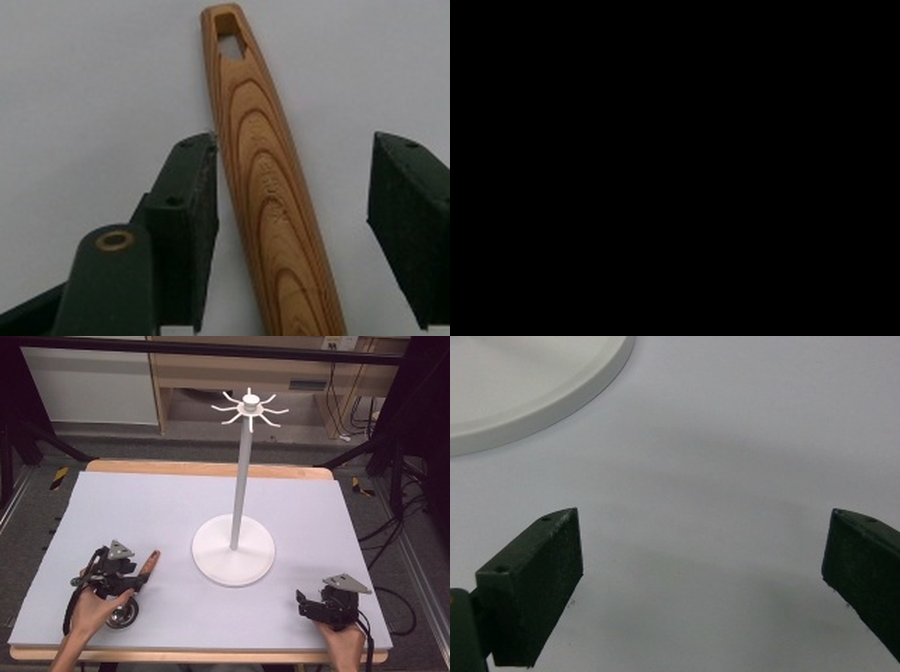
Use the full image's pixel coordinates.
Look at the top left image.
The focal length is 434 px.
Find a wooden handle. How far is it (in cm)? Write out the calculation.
Location: (266, 193)
Endpoints: (232, 197), (303, 178)
Apparent size = √((303 - 232)² + (197 - 178)²) = 73 px
Real size ≈ 2.1 cm
Distance = focal length × real size / apparent size = 434 × 2.1 / 73 = 12.5 cm
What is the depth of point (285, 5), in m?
0.168
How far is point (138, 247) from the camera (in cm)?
6.8
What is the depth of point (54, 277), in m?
0.129
